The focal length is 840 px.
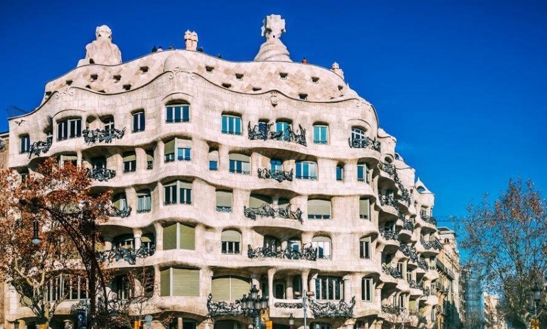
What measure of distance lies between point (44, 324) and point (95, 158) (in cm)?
1734

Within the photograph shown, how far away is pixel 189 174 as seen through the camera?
57178 mm

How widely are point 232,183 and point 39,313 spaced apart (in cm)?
1802

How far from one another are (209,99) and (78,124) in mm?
9862

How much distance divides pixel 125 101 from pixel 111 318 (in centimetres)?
1722

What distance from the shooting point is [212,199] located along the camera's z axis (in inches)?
2333

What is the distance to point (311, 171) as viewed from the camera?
209 feet

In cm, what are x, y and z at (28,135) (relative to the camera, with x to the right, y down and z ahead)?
(-1913, -222, 6558)

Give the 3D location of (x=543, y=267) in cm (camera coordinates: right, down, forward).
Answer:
(1869, 712, 5769)

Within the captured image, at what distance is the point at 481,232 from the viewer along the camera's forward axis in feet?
192

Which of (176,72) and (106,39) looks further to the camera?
(106,39)

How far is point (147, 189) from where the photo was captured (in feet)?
195

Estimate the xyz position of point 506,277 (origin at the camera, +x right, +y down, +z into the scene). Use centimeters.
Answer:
(1635, 791, 5857)

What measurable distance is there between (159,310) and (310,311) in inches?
442

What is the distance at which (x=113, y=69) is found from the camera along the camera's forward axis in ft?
217

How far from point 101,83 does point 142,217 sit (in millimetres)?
12787

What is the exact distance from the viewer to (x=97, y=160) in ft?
204

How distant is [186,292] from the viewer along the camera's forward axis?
56783mm

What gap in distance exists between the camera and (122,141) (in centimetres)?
6050
